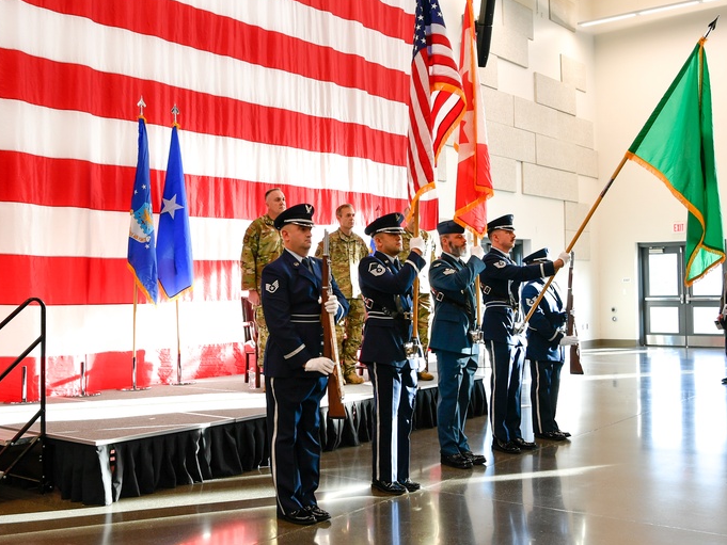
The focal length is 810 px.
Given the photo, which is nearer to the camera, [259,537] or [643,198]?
[259,537]

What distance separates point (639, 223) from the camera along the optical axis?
50.6 feet

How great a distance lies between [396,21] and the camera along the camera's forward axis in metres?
10.6

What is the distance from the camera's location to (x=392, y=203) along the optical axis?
410 inches

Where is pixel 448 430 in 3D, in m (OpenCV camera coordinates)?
(0.58, 1.07, 5.55)

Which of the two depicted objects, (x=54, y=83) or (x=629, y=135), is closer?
(x=54, y=83)

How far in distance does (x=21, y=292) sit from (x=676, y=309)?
1227 cm

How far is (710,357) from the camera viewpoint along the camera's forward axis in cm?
1339

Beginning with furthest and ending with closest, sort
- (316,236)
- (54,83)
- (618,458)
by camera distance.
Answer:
1. (316,236)
2. (54,83)
3. (618,458)

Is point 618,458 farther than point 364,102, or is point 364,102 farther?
point 364,102

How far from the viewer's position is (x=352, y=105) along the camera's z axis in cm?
983

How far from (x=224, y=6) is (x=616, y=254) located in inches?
395

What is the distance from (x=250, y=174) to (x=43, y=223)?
95.7 inches

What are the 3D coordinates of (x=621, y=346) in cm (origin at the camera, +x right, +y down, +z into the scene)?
(492, 140, 1561)

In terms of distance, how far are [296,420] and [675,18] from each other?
13.6 m

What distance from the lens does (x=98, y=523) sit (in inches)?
168

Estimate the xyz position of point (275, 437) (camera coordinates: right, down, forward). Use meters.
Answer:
(-0.45, 0.85, 4.19)

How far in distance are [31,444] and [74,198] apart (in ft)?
8.58

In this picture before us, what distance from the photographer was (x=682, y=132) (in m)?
4.94

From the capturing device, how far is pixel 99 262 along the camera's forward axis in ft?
23.1

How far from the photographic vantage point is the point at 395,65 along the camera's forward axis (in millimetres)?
10575

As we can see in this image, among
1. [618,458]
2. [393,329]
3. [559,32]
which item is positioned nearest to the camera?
[393,329]

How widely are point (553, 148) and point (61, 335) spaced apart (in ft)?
33.2
